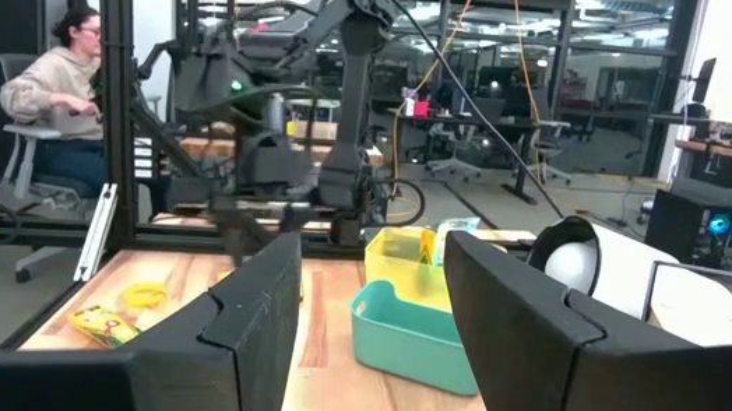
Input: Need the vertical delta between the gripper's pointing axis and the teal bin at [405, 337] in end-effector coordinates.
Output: 245 millimeters down
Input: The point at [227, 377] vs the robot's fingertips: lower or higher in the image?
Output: lower
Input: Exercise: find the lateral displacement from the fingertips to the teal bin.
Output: 55 millimeters right
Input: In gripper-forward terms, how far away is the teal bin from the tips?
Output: 265 millimeters
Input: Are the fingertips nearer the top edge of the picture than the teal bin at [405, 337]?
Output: yes
